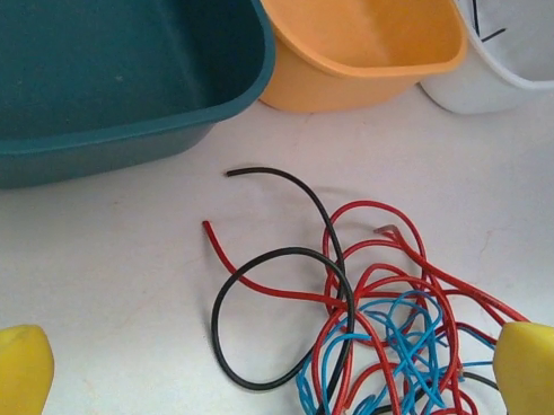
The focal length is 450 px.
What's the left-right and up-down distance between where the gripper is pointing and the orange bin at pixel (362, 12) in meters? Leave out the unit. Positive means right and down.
0.074, -0.041
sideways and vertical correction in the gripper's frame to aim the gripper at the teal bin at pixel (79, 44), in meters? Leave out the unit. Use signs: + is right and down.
-0.101, -0.036
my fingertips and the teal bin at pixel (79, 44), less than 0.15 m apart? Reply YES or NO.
NO
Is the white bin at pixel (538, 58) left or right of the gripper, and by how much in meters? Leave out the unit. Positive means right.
0.249
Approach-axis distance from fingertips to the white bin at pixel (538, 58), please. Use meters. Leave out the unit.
0.347
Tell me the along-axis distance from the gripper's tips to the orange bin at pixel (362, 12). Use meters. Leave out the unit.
0.308
